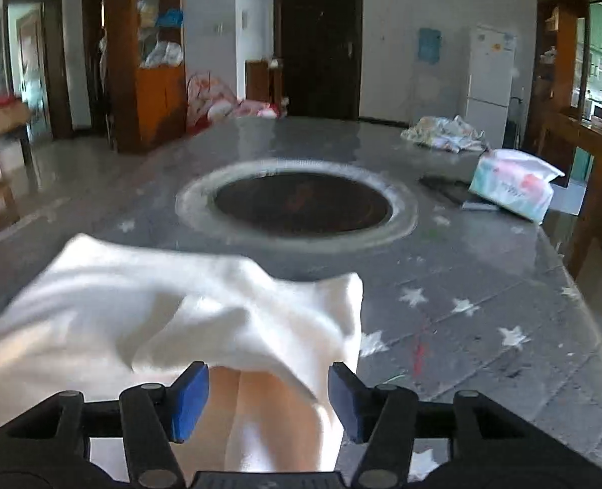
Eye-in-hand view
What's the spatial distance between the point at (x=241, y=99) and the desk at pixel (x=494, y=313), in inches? 148.9 in
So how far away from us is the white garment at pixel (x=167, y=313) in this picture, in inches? 10.2 in
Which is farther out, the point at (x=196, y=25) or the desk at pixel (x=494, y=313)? The point at (x=196, y=25)
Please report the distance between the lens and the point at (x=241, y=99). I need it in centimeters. 364.3 cm
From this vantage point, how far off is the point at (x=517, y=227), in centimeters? 45.1 cm
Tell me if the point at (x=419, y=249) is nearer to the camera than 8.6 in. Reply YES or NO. NO
